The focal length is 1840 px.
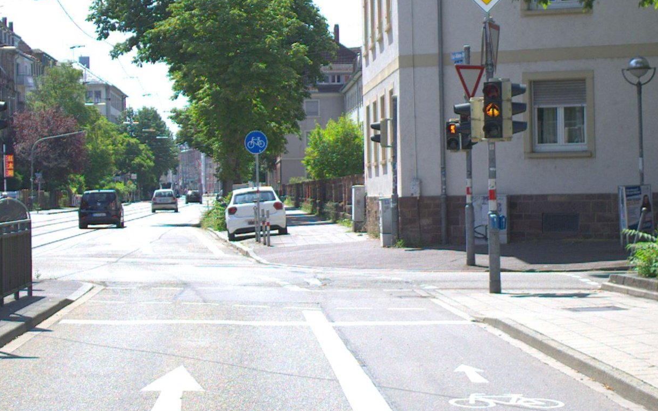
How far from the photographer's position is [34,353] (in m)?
17.1

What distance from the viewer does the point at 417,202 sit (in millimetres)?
40053

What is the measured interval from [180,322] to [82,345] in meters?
3.25

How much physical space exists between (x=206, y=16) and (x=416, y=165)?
30572mm

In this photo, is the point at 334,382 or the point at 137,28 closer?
the point at 334,382

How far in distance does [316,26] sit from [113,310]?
56.6m

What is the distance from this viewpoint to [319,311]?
2361cm

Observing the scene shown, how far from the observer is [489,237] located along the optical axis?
128 feet

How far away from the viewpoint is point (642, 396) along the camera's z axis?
13336 mm

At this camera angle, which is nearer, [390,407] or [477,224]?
[390,407]

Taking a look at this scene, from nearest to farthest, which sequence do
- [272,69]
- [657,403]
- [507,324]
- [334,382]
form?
[657,403], [334,382], [507,324], [272,69]

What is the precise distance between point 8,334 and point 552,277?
13.6 meters

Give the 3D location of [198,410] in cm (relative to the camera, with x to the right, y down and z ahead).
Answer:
(-90, 140, 1268)

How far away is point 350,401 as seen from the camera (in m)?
13.4

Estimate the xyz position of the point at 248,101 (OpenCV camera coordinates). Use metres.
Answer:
(-3.02, -3.91, 69.32)

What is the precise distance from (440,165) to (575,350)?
23436 mm

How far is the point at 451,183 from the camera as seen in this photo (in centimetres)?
3985

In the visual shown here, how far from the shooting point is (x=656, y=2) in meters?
38.2

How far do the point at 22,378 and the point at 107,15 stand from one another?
63378 mm

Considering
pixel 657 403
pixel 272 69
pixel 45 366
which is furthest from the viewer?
pixel 272 69

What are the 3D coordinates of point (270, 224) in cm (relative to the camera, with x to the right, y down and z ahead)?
(-158, 51, 4936)

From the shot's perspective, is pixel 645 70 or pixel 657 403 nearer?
pixel 657 403

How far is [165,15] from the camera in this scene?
79.2 metres
